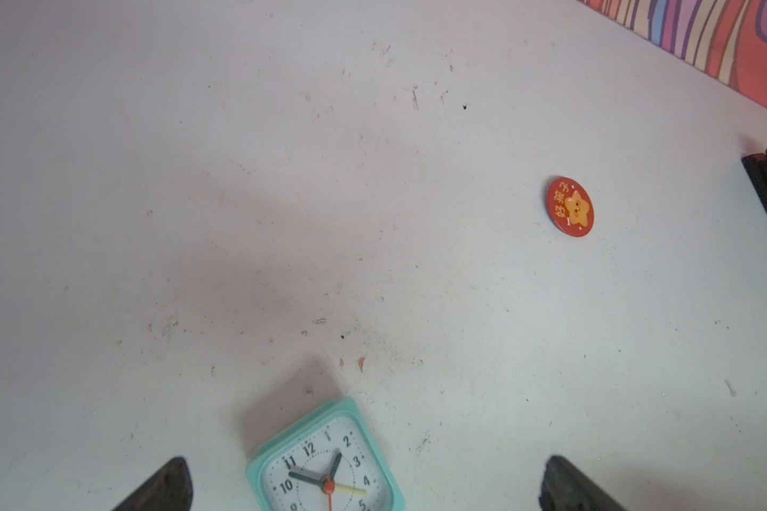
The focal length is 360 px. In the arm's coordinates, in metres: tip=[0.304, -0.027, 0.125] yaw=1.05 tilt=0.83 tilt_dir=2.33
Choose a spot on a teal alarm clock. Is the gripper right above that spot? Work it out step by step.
Teal alarm clock: at (325, 487)
Going straight down, the gripper lands at: (307, 447)
Offset right in the picture ≈ 0.009 m
Offset up in the picture ≈ -0.016 m
Picture right, in the arm's axes = (cos(yaw), sin(yaw)) = (cos(1.05), sin(1.05)) = (0.498, 0.867)
Picture up, in the arm's axes = (-sin(yaw), cos(yaw)) = (-0.867, 0.498)
Move = offset right * picture right + offset up * picture up = 0.009 * (0.498, 0.867) + (-0.016) * (-0.867, 0.498) = (0.018, 0.000) m
Goal = tip + move = (0.304, -0.027) + (0.018, 0.000) = (0.322, -0.027) m
Distance to move = sqrt(0.018^2 + 0.000^2) = 0.018 m
Lined up (within 0.02 m)? 0.018 < 0.02, so yes
